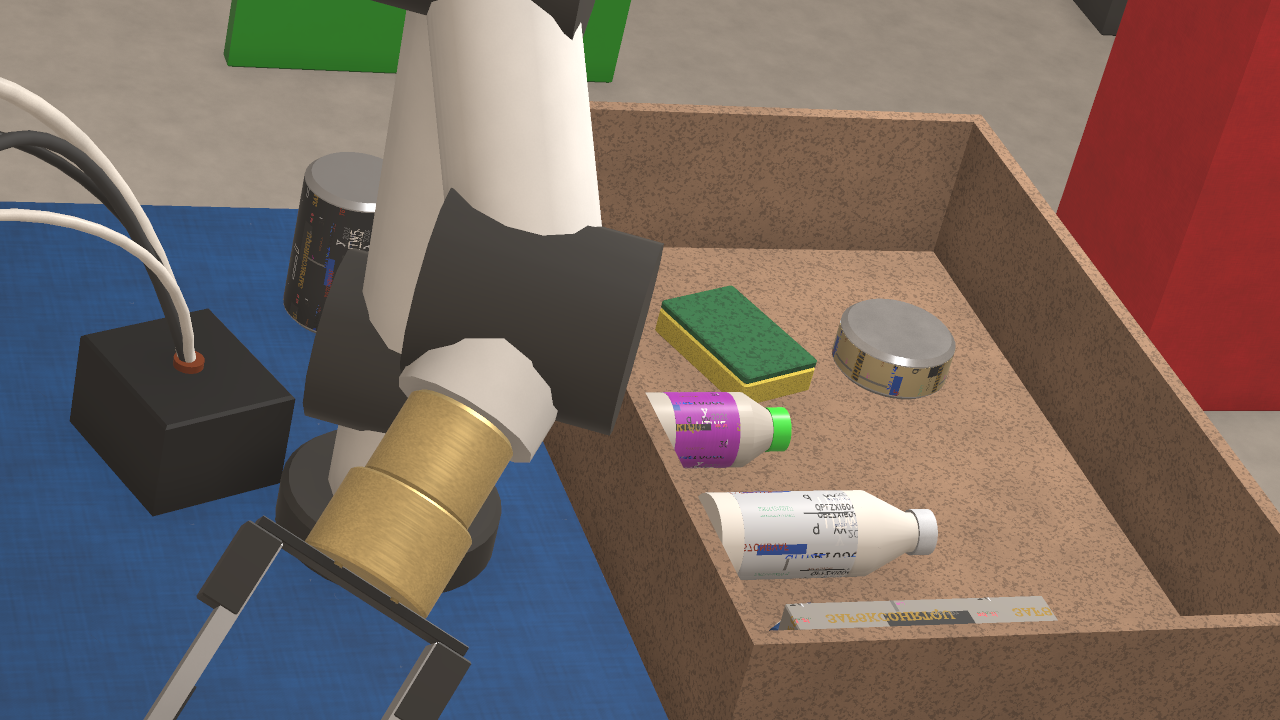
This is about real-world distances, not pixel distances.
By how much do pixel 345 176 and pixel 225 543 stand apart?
11.83 inches

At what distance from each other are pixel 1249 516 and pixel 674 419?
14.78 inches

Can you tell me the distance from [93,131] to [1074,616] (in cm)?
239.5

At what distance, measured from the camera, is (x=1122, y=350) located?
2.018m

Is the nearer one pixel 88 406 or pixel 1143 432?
pixel 88 406

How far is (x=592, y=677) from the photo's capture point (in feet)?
5.810

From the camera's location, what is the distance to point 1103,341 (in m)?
2.042

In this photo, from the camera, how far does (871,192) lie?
223.3 centimetres

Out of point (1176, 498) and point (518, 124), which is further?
point (1176, 498)

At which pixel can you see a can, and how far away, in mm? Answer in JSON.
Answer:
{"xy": [893, 349], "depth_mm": 2084}

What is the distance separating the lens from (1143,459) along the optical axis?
1992 millimetres

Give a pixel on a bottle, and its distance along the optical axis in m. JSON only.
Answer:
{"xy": [815, 532], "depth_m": 1.858}

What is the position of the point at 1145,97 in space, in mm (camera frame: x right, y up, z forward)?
(676, 351, 3930)

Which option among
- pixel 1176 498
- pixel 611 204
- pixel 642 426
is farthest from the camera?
pixel 611 204

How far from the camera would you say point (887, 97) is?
15.168 feet

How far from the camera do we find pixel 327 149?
4.123 meters

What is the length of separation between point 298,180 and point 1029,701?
8.042 ft

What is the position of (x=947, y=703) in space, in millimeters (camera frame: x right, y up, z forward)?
(179, -200, 1709)

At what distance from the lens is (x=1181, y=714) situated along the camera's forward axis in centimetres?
177.8
